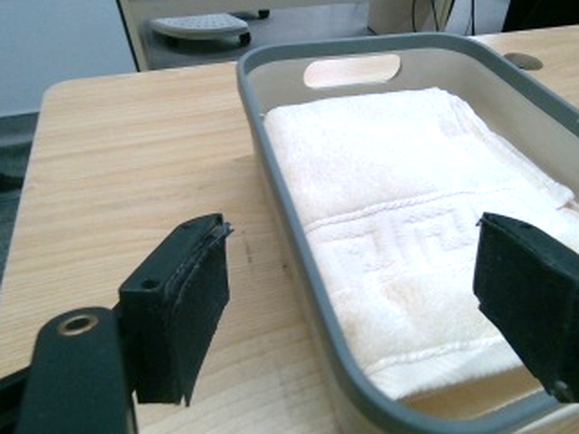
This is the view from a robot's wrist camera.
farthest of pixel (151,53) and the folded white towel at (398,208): pixel (151,53)
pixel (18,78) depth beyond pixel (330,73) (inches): 34.4
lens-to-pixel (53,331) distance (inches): 2.5
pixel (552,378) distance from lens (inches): 2.8
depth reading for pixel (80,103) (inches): 15.6
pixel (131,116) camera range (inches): 15.0
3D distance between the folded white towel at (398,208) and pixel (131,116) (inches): 11.0
